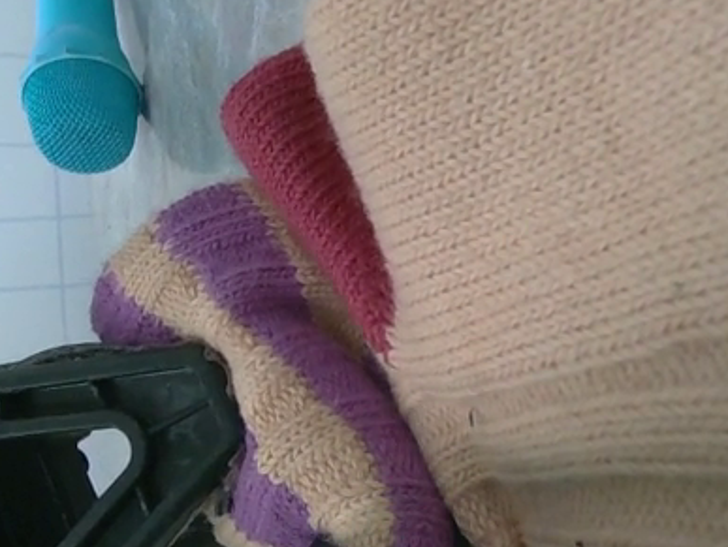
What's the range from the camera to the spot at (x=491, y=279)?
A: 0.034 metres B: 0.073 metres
B: 0.073 metres
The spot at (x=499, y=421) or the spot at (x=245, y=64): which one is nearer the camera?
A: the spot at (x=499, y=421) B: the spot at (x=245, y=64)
A: the spot at (x=499, y=421)
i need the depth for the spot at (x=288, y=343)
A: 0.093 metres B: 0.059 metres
A: 0.093 metres
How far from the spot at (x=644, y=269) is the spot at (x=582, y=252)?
0.006 metres.
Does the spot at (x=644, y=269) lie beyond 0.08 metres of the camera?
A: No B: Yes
A: No
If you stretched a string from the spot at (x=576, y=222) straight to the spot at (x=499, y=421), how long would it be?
0.024 metres.
